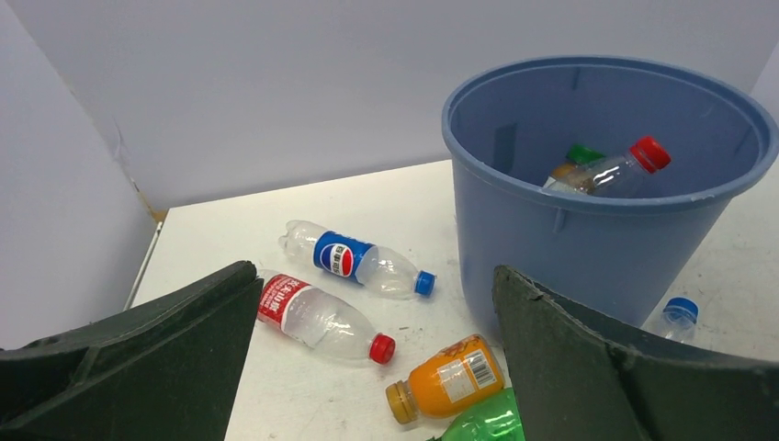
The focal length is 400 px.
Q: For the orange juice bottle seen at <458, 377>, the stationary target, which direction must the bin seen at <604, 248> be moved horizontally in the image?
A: left
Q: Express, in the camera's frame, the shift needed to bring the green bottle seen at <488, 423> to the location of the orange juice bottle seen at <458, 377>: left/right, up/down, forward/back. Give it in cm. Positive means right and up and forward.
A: -2.4, 3.5, 2.2
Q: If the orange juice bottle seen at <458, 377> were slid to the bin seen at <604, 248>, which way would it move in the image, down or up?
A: up
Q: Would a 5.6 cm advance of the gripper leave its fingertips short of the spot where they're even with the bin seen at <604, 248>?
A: Yes
